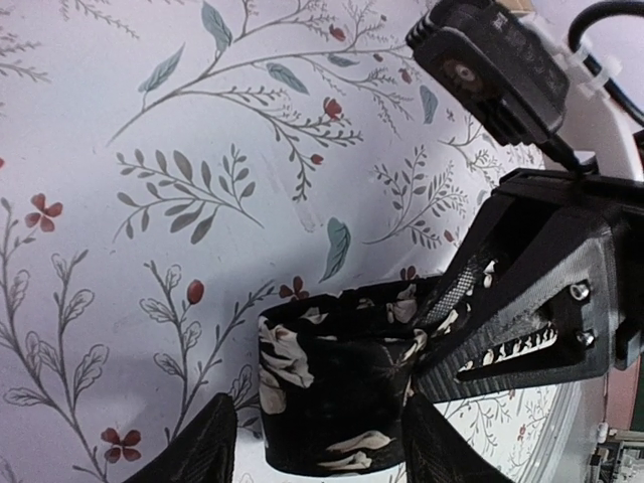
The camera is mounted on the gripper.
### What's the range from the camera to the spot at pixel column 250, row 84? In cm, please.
Around 13.0 cm.

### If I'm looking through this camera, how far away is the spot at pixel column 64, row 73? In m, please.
Around 0.086 m.

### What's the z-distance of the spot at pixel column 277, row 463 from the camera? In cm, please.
Around 9.6 cm.

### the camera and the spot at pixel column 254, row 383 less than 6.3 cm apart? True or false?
False.

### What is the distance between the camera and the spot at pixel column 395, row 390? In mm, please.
Around 95 mm.

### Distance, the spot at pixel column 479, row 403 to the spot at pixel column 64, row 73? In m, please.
Around 0.285 m.

